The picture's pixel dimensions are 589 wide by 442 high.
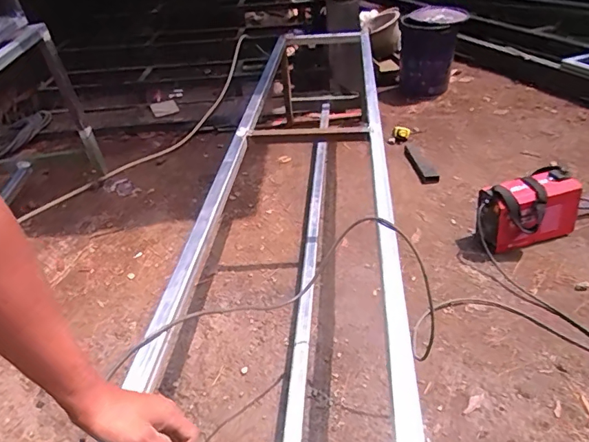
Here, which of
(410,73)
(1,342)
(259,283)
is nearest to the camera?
(1,342)

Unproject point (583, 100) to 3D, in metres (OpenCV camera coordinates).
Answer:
(1.434, -0.595, 2.192)

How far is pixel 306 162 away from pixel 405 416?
1.50 metres

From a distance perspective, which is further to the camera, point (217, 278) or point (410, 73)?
point (410, 73)

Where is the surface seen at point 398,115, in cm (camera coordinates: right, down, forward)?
(53.9, -55.0, 232.9)

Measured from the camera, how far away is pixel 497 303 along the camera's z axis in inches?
45.38

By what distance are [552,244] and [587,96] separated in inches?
50.68

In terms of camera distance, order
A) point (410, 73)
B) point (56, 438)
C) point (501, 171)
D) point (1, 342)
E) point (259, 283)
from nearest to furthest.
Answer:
1. point (1, 342)
2. point (56, 438)
3. point (259, 283)
4. point (501, 171)
5. point (410, 73)

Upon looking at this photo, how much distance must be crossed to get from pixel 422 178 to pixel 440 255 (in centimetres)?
46.0

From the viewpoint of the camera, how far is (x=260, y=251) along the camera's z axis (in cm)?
144.9

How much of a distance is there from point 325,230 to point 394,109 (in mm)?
1138

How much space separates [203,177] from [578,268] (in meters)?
1.36

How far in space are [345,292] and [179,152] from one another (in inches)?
55.52

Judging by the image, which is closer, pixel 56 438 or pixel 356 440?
pixel 356 440

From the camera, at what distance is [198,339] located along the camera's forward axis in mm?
1184

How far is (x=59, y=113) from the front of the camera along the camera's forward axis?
2.46m

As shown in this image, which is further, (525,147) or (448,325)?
(525,147)

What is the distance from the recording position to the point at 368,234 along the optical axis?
56.31 inches

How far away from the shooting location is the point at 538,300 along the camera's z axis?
45.41 inches

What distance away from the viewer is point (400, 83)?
256.8 cm

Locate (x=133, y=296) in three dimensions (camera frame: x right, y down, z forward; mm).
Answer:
(-475, 222, 1341)

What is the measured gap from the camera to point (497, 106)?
222.6 cm

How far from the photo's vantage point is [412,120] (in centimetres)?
226.8
